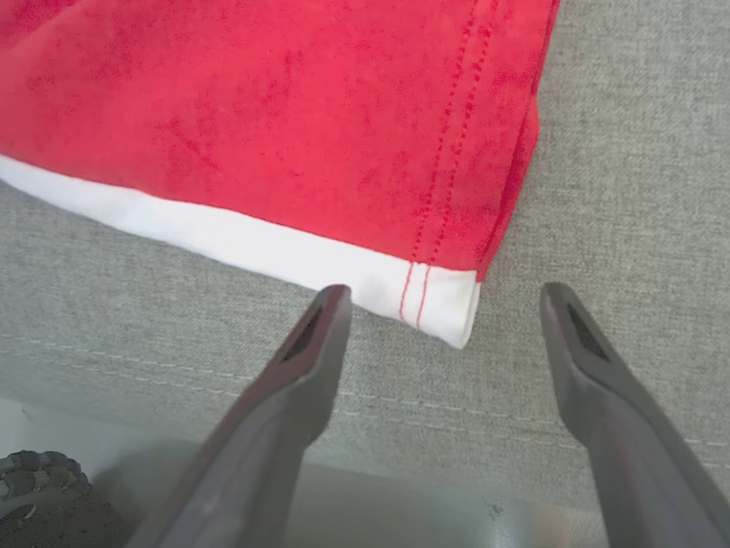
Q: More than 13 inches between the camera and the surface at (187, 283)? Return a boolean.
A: false
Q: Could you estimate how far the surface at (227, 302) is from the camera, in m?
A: approx. 0.145 meters
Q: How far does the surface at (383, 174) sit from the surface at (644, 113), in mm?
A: approx. 65 millimeters
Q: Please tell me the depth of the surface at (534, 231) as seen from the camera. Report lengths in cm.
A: approx. 11.1 centimeters
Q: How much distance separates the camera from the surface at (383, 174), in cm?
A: approx. 11.8 centimeters
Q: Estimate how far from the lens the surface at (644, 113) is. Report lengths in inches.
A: approx. 4.0 inches
